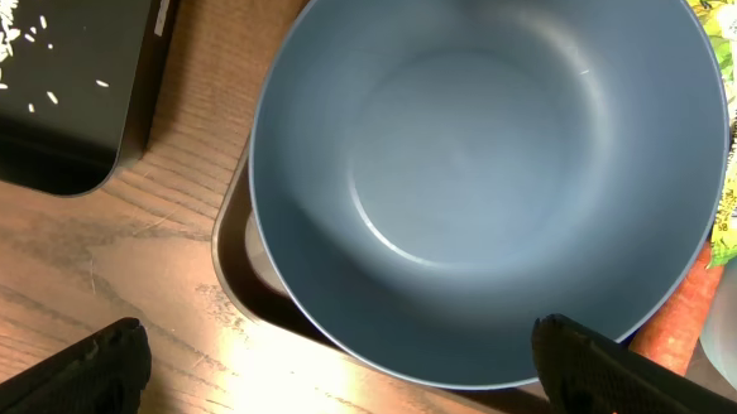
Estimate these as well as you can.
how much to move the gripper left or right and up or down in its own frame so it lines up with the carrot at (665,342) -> The gripper should go 17.5 centimetres right and 9.4 centimetres down.
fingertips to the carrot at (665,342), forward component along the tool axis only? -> 8.9 centimetres ahead.
